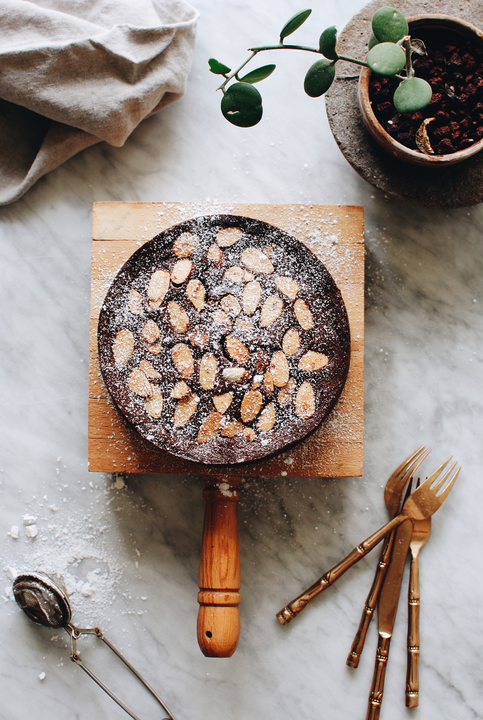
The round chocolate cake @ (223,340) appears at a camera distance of 0.470 m.
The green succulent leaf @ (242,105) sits 0.419 m from the camera.
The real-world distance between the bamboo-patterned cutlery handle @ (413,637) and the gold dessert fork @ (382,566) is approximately 0.059 m.
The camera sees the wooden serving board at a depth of 0.507 m.
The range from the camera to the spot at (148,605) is 0.535 m.
